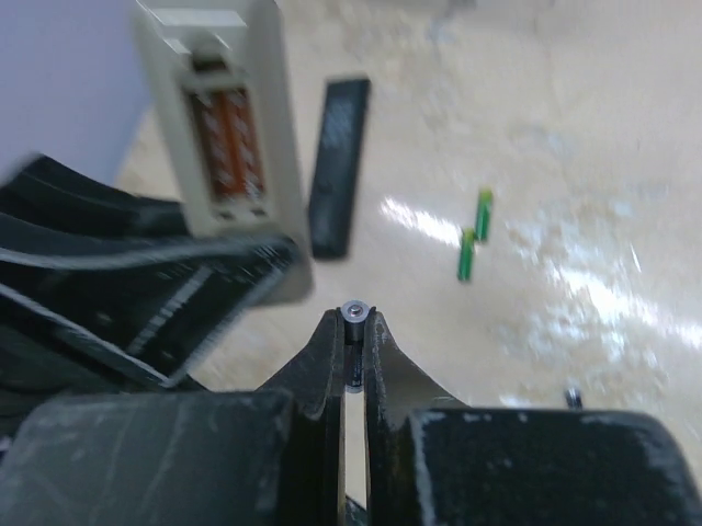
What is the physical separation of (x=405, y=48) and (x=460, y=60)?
0.06 m

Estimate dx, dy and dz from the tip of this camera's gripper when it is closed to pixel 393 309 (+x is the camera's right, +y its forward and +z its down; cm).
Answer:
(3.1, 23.3, 1.7)

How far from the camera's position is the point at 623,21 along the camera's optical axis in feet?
1.12

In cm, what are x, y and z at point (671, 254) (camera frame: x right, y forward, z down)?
(22.3, 30.5, -1.1)

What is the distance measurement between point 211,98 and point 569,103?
31.0 cm

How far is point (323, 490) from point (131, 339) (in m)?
0.14

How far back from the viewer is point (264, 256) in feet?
0.58

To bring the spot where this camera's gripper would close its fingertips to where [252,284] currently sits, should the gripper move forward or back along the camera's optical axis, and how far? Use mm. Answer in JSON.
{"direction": "forward", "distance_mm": 32}

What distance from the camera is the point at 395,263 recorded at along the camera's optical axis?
388 mm

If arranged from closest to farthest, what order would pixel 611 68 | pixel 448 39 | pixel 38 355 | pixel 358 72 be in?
pixel 38 355
pixel 611 68
pixel 448 39
pixel 358 72

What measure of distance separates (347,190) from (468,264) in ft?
0.43

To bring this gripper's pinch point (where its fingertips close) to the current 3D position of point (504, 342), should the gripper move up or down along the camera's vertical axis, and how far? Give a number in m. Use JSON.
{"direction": "down", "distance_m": 0.040}

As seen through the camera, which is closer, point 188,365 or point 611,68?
point 188,365

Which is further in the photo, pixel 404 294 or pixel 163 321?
pixel 404 294

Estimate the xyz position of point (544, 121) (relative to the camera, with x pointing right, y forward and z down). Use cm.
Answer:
(15.3, 35.5, -12.3)

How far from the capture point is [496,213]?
0.36 metres

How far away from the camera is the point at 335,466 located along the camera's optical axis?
6.4cm

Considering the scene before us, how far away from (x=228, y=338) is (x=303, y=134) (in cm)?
22.6

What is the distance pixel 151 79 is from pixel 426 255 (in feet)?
0.89

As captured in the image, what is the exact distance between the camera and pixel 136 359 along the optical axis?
175mm

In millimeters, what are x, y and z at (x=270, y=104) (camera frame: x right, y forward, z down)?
(-31, 151, -58)

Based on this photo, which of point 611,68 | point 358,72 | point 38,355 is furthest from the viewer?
point 358,72

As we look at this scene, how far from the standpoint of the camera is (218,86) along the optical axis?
0.14 meters

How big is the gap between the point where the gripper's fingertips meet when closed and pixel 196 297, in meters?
0.07

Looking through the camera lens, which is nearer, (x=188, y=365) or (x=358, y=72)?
(x=188, y=365)

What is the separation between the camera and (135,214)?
0.19 metres

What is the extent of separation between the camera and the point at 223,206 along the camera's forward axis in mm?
171
